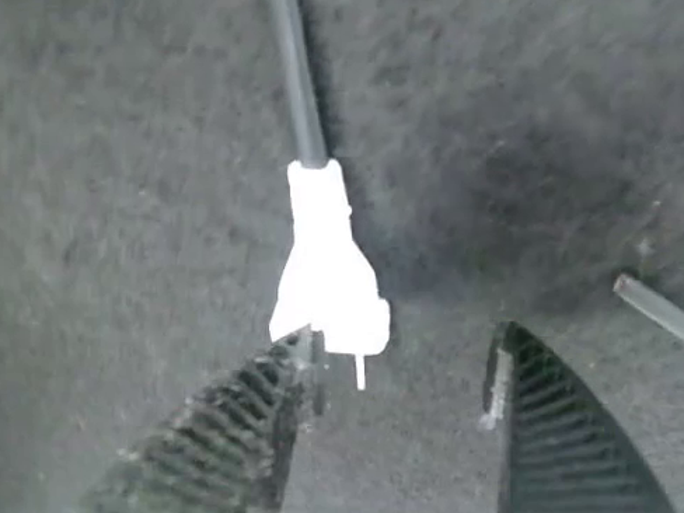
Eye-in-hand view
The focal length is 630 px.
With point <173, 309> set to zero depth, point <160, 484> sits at -55 millimeters.
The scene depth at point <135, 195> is 123 millimeters.
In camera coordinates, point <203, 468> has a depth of 90 millimeters.
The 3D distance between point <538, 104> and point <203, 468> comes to 75 millimeters.
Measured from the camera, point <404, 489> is 180 millimeters away.
